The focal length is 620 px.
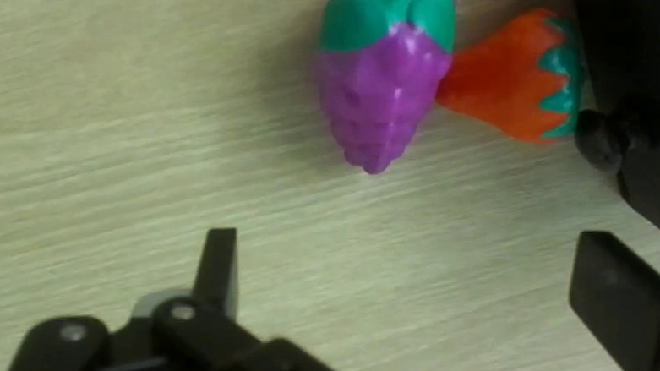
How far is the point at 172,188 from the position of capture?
0.248 metres

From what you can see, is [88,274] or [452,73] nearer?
[452,73]

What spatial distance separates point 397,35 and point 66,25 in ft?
0.374

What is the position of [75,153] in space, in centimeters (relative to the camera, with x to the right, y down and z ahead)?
(-9.8, -1.2, 23.4)

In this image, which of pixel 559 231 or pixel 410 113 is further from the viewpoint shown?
pixel 559 231

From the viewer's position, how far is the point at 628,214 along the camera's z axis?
0.292m

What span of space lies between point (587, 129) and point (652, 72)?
29 millimetres

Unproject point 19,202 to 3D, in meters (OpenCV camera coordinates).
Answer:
(-0.124, 0.007, 0.240)

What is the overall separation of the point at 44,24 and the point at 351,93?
10.8 cm

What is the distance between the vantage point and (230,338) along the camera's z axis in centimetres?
10.6

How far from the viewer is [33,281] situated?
0.854ft

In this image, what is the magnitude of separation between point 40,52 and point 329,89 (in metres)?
0.103

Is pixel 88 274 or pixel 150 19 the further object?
pixel 88 274

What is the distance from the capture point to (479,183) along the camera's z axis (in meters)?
0.272

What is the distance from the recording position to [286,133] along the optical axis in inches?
9.62

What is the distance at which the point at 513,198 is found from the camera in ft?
0.914

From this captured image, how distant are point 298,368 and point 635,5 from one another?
0.162m

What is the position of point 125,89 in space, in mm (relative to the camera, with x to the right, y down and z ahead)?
(-75, -36, 224)

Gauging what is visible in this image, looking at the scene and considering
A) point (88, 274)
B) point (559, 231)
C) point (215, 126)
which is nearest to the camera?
point (215, 126)

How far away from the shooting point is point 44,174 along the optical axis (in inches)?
9.29

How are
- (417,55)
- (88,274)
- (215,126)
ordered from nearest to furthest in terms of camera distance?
(417,55)
(215,126)
(88,274)

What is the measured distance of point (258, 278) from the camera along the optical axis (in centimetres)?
27.9

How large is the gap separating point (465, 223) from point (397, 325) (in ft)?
0.210
